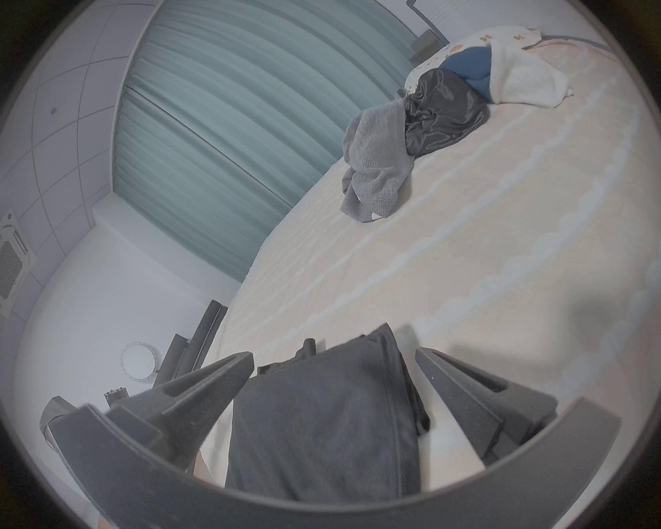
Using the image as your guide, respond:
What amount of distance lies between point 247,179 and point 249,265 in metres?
1.16

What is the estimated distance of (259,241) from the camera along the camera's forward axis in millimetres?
1930

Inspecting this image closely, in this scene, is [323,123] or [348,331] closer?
[348,331]

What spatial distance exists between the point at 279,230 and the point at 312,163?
0.63 m

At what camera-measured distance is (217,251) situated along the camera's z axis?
6.922 ft

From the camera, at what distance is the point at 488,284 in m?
0.10

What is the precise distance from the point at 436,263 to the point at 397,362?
9.1cm

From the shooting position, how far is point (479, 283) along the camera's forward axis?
105mm

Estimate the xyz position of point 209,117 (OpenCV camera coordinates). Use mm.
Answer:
(-996, -1206, 1024)

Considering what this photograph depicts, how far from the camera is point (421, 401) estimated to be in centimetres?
9.3

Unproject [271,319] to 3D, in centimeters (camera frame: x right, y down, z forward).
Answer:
(-12.9, 12.0, 37.4)

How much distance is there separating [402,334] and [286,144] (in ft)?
4.95

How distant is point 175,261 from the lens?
1951mm

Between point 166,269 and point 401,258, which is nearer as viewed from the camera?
point 401,258

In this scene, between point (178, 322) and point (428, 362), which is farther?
point (178, 322)

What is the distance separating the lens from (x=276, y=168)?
1.35 m

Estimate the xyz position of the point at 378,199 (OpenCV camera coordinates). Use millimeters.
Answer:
(66, -88, 232)

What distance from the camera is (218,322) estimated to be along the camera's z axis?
208.2 centimetres

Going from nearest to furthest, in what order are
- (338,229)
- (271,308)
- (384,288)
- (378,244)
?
(384,288)
(378,244)
(338,229)
(271,308)

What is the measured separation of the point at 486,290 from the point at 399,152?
0.26 meters

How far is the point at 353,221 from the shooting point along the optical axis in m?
0.33

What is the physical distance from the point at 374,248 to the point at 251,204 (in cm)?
169.5

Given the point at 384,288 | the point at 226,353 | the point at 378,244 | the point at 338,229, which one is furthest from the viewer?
the point at 226,353
